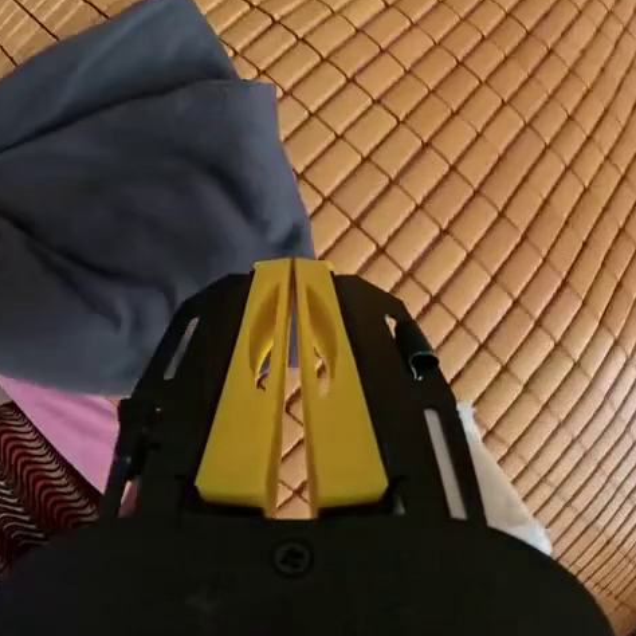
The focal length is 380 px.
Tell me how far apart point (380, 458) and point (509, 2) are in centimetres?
33.3

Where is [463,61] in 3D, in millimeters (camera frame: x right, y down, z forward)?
(104, -170, 209)

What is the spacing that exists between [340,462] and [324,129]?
0.195 metres

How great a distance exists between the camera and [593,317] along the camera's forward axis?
0.233 m

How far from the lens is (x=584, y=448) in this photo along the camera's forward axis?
0.802 feet

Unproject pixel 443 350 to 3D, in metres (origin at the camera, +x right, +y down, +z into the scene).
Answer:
(0.076, 0.021, 0.224)

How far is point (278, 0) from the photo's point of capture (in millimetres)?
196

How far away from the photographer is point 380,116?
0.208m

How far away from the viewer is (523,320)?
0.228m

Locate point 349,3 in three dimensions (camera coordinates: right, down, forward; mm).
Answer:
(26, -212, 200)

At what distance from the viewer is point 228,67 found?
0.188 meters

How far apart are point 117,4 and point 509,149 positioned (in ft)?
0.967

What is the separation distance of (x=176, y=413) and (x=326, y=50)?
0.760 feet

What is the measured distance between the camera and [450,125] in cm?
21.2

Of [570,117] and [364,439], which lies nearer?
[364,439]

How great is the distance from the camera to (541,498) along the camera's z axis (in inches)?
9.56

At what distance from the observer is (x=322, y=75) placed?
0.203 meters

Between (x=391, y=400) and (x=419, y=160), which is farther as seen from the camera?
(x=419, y=160)

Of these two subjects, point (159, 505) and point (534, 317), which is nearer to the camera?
point (159, 505)

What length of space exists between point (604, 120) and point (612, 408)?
0.725 feet

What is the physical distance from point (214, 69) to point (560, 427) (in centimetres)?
33.2
